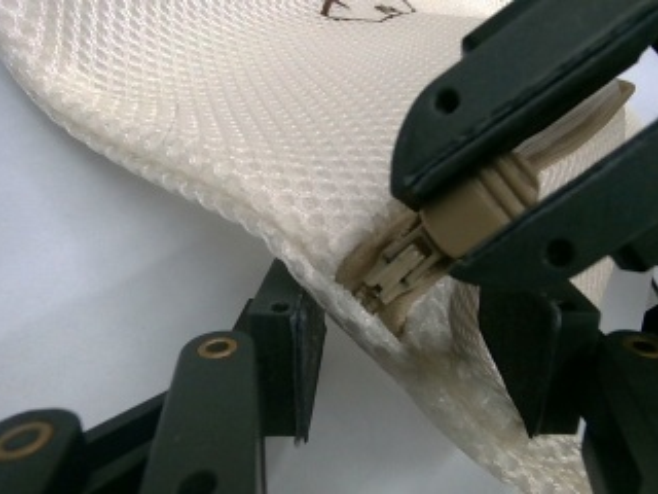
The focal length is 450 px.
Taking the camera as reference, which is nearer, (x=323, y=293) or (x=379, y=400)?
(x=323, y=293)

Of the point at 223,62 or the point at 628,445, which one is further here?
the point at 223,62

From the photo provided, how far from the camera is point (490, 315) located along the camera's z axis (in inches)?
3.11

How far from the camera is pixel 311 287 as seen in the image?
69mm

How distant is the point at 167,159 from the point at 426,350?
58mm

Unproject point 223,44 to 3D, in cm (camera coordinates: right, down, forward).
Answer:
(-3.0, -5.8, 12.8)

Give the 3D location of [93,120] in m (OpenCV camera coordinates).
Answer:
(-0.045, -0.024, 0.089)

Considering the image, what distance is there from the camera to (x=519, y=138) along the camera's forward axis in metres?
0.05

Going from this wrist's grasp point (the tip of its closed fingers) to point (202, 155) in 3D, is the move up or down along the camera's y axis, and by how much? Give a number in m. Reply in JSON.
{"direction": "up", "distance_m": 0.024}

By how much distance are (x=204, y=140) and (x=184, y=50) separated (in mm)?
45

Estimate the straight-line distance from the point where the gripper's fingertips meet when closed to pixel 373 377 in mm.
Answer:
27

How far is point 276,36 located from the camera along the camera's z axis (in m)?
0.15

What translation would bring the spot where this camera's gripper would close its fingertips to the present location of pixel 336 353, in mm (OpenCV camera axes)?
(-15, 19, 0)

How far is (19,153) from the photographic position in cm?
10.1

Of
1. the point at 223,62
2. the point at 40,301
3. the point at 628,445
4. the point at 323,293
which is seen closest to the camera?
the point at 628,445

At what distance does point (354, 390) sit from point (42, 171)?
8.7 centimetres

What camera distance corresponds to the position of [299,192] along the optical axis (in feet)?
0.26

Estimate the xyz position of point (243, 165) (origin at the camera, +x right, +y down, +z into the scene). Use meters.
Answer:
(-0.015, -0.014, 0.081)

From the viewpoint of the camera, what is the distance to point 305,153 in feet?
0.29

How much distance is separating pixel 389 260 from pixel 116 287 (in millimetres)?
62

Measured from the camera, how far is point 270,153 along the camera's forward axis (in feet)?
0.28

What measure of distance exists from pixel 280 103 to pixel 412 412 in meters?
0.08

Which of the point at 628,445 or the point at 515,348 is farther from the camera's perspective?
the point at 515,348

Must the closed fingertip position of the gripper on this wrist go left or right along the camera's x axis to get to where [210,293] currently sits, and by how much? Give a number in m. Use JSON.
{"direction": "left", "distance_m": 0.044}

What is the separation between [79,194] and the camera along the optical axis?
0.10 metres

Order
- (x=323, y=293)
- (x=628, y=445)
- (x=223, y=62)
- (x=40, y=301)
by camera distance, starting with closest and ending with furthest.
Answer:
(x=628, y=445), (x=323, y=293), (x=40, y=301), (x=223, y=62)
